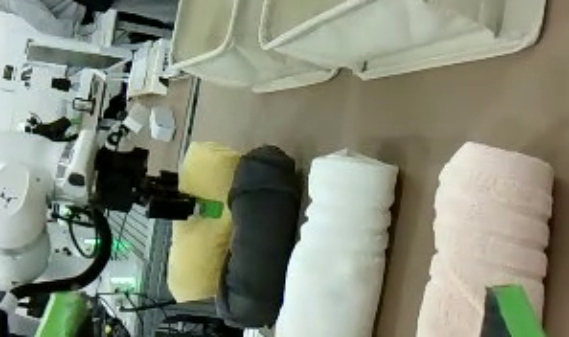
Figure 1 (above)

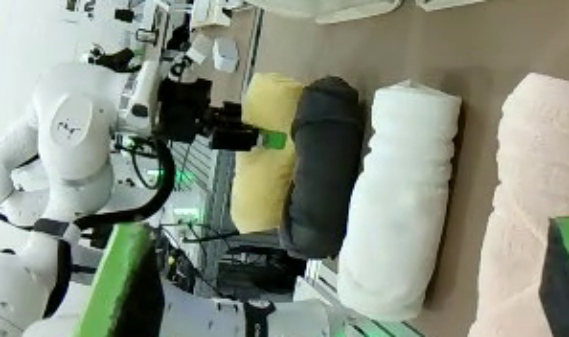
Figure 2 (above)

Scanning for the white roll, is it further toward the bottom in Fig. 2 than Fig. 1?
no
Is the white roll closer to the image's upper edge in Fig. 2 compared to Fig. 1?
yes
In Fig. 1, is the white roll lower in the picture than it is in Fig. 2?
yes
